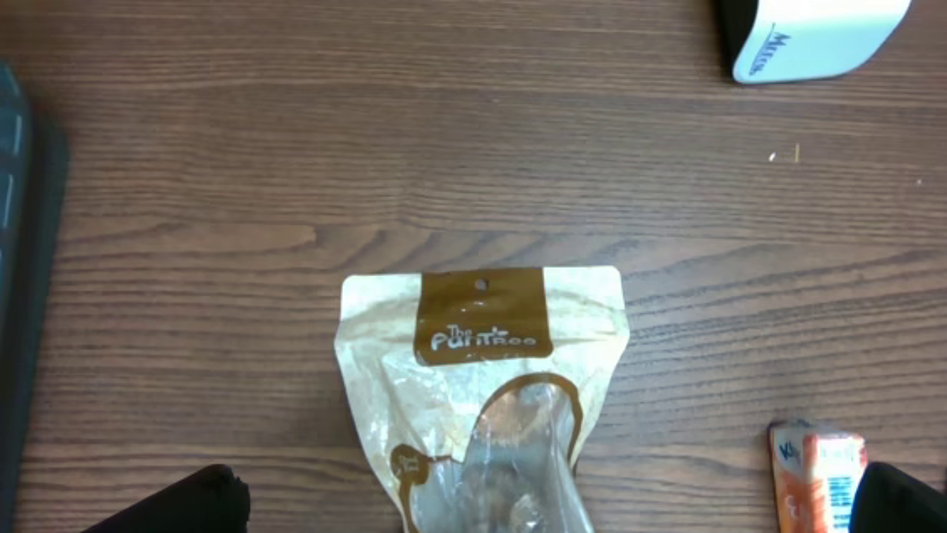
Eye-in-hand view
To center the gripper on the brown snack pouch at 477,352, go left or right? -> Hmm, left.
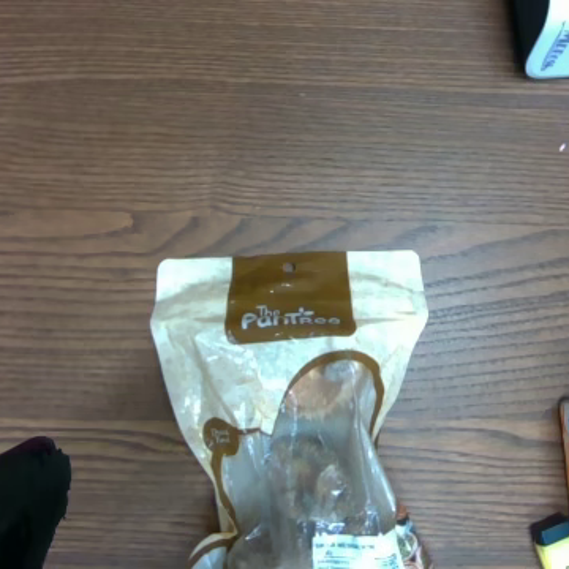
To center the gripper on the brown snack pouch at 285,331, go left or right? -> Hmm, left.
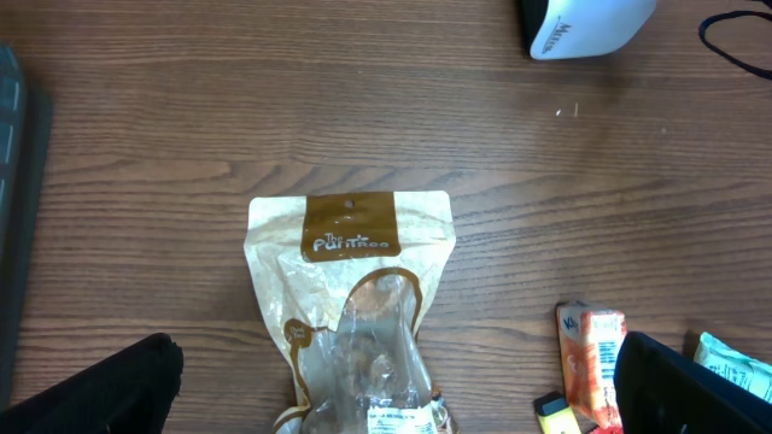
To center the gripper on the white label at 403,416, go left or right? -> Hmm, right.
